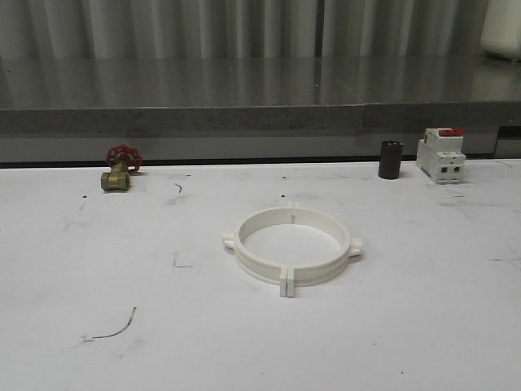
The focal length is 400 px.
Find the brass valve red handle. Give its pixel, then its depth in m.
(125, 159), 0.599 m
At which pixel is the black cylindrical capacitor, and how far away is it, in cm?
(391, 152), 57.4 cm
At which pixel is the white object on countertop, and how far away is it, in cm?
(501, 36), 101.4 cm
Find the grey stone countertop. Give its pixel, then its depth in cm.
(309, 94), 125.1 cm
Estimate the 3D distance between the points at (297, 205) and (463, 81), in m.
1.061
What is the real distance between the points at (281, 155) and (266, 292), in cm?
33.8
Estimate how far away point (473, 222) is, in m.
0.477
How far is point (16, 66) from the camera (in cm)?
122.4
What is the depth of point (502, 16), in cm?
101.4
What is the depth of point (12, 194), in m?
0.566
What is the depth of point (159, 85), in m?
1.290
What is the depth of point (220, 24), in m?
1.214
